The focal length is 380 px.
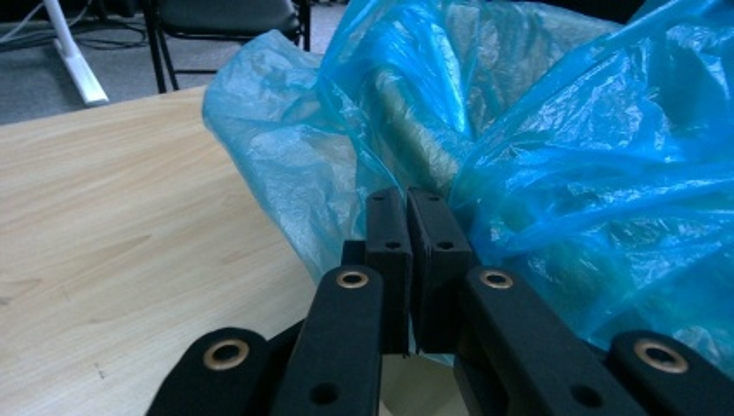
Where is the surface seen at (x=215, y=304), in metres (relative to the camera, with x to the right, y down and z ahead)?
(-0.109, 0.069, 0.269)

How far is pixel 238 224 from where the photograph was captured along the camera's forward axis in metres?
0.321

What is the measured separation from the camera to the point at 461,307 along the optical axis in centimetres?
7.8

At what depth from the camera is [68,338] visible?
0.775 ft

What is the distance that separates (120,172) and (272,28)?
830 mm

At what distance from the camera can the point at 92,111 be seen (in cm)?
38.8

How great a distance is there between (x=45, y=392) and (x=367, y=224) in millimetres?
245

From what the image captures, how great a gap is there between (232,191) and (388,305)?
0.296 metres

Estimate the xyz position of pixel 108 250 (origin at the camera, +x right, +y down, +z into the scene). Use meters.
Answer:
(-0.196, 0.032, 0.283)

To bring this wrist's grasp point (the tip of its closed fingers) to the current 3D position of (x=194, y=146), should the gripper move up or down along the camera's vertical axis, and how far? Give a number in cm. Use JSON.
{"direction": "up", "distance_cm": 6.5}

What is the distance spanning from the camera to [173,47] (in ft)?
5.371

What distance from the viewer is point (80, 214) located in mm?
300

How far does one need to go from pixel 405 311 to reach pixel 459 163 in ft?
0.186

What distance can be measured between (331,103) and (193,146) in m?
0.269

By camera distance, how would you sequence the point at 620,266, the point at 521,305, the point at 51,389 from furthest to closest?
the point at 51,389 → the point at 620,266 → the point at 521,305

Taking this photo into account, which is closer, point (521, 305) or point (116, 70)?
point (521, 305)

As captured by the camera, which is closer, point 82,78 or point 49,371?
point 49,371

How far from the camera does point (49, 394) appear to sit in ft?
0.705

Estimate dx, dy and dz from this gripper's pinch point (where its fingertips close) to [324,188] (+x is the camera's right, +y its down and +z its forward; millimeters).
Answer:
(-26, -10, 32)

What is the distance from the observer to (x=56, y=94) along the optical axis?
4.404ft

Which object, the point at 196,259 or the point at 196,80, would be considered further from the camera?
the point at 196,80

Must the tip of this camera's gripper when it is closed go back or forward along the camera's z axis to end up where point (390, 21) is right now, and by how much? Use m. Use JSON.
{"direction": "forward", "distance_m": 0.055}

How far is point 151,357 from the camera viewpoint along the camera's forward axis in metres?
0.237

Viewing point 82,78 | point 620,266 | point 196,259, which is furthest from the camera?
point 82,78

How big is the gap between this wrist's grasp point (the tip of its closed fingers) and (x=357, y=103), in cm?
7.0

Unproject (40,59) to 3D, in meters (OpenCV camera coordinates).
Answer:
(-1.280, -0.583, 1.466)

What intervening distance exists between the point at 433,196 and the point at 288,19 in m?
1.129
